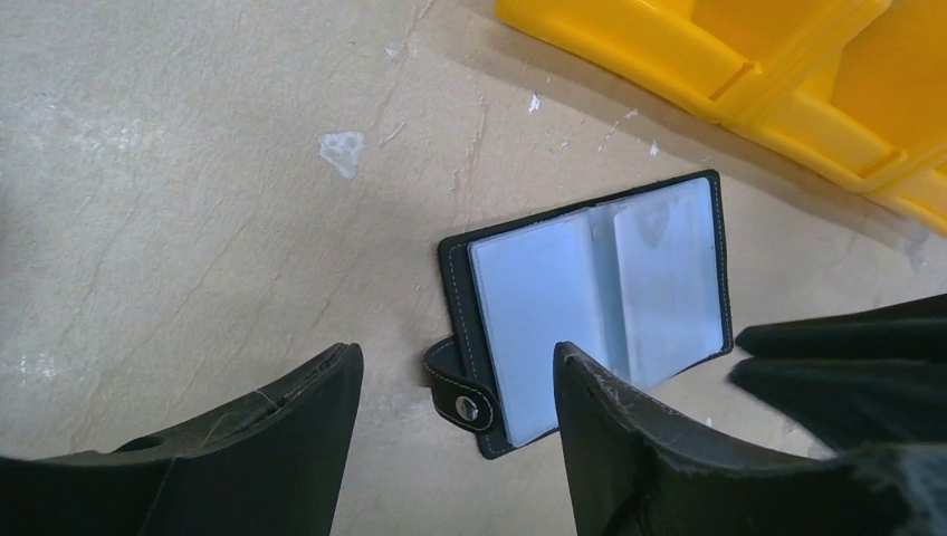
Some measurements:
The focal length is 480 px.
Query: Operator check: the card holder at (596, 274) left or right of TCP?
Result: right
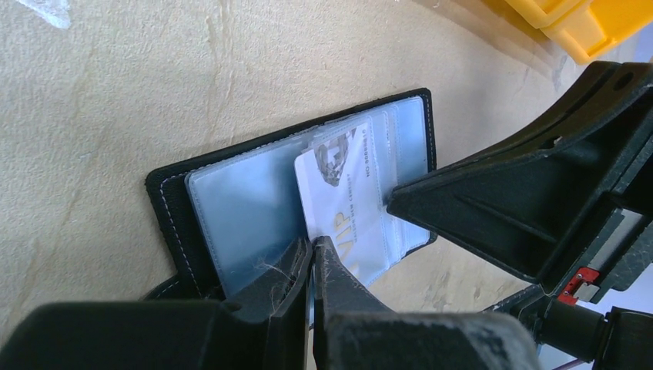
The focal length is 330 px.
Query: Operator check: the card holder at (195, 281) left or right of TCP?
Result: left
